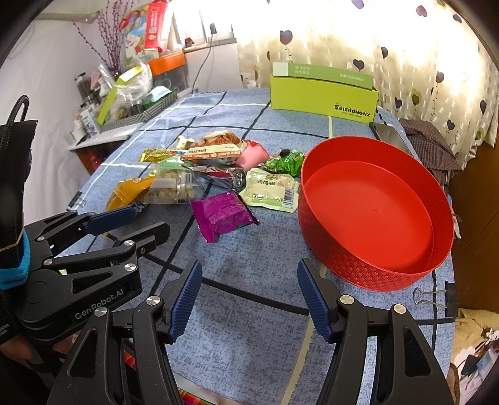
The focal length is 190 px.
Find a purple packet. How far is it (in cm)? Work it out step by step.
Position in the image: (220, 214)
Edge pixels: (197, 223), (244, 203)
Span in the image = sqrt((244 - 197)^2 + (223 - 203)^2) = 51 px
True span ≈ 5.8 cm
Distance from the camera = focal length * true span / span in the image = 190 * 5.8 / 51 = 21.6 cm
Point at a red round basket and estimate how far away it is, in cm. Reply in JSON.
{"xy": [375, 215], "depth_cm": 20.5}
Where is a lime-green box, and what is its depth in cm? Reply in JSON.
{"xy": [314, 96], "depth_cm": 37.1}
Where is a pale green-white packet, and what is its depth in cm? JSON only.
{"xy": [269, 190], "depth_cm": 23.0}
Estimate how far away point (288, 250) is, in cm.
19.9
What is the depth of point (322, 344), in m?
0.13
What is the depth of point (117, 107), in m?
0.51
